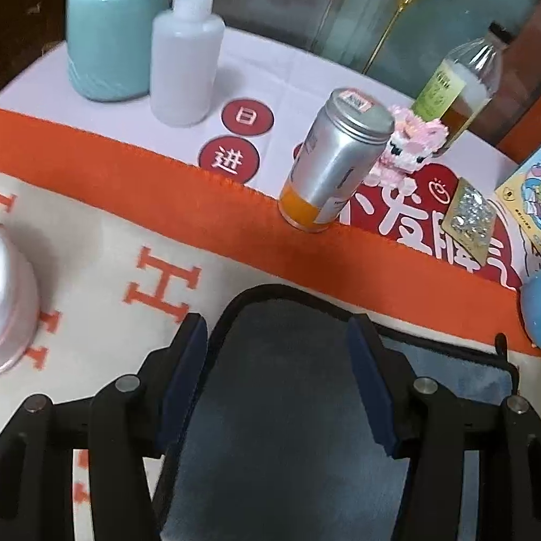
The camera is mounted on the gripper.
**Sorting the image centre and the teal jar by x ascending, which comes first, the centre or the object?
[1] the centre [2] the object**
[2] the object

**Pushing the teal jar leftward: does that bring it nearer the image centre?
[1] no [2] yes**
[1] no

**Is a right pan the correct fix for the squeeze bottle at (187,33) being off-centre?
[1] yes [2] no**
[2] no

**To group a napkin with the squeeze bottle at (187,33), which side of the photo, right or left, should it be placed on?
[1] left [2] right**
[1] left

